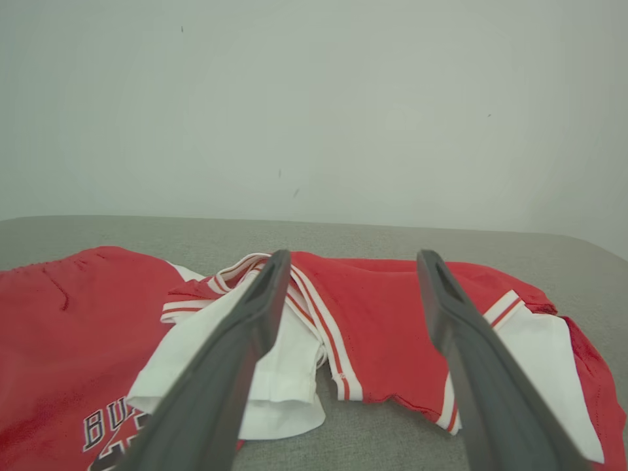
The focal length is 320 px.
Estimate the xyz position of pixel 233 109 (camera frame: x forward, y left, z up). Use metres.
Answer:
(0.529, 0.127, 0.201)

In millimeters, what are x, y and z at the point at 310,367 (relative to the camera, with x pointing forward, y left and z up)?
(212, 2, -90)

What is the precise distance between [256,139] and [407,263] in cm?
35.0

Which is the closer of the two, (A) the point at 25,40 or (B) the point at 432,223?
(A) the point at 25,40

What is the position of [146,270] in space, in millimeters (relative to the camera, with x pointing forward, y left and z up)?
(301, 150, -32)

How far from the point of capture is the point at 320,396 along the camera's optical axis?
0.733ft

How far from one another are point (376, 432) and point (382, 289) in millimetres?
106

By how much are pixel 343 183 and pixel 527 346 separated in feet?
1.417

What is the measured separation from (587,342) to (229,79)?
56.9 cm

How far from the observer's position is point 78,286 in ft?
0.915

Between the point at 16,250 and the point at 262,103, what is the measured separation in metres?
0.372

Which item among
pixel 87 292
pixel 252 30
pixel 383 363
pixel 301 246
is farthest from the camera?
pixel 252 30

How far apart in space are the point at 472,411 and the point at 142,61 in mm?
583

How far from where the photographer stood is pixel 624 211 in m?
0.765

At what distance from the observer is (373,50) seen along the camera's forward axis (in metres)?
0.518

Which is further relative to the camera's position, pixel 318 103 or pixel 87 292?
pixel 318 103

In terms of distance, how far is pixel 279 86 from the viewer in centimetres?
52.3

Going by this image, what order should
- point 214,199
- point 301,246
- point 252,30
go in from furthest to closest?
1. point 214,199
2. point 252,30
3. point 301,246

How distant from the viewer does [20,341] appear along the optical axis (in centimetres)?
22.6

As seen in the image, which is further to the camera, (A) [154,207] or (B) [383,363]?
(A) [154,207]

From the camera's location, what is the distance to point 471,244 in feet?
1.517

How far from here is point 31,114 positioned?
490 mm

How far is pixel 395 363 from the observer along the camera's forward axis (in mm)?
227
